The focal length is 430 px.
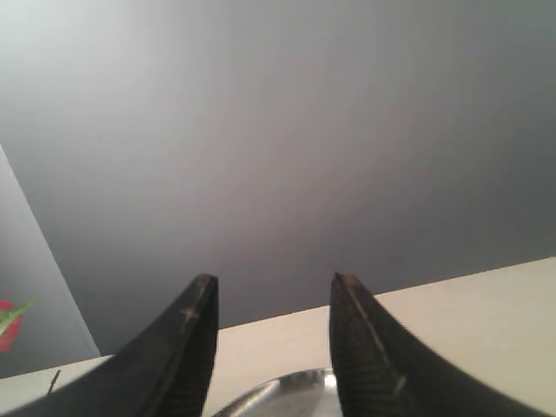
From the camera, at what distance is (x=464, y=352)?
0.51m

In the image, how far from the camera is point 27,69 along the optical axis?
110.7cm

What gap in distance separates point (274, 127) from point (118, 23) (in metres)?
0.45

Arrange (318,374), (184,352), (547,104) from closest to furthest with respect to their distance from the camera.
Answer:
1. (184,352)
2. (318,374)
3. (547,104)

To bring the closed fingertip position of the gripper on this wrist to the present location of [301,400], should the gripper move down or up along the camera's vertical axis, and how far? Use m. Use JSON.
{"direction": "down", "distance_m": 0.216}

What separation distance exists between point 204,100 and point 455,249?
26.66 inches

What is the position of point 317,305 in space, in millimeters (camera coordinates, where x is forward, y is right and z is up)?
(1094, 103, -291)

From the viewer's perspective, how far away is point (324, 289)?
107.8 cm

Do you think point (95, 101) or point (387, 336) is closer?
point (387, 336)

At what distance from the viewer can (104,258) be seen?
3.972 feet

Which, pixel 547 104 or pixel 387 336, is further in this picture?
pixel 547 104

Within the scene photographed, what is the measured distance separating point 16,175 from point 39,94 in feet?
0.82

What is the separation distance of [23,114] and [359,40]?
88.5 centimetres

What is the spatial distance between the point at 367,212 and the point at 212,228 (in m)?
0.40

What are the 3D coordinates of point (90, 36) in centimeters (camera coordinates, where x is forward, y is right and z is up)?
(104.6, -45.0, 37.4)

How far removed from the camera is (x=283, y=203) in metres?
1.04

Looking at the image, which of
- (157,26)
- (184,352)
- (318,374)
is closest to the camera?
(184,352)

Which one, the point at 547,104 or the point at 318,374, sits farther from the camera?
the point at 547,104

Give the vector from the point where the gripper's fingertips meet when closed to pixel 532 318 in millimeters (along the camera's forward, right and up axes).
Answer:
(408, 312, -123)

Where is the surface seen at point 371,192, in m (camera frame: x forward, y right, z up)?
(0.986, 0.217, -0.002)

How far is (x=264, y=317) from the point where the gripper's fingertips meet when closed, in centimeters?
106.3

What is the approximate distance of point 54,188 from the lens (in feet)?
3.90

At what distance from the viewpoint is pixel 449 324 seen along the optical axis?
1.893ft

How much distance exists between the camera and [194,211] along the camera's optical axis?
3.626 ft

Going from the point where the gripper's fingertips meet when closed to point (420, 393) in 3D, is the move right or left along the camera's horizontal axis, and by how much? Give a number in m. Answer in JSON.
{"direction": "right", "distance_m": 0.022}

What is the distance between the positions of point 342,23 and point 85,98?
66.1 centimetres

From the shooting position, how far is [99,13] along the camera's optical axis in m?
1.02
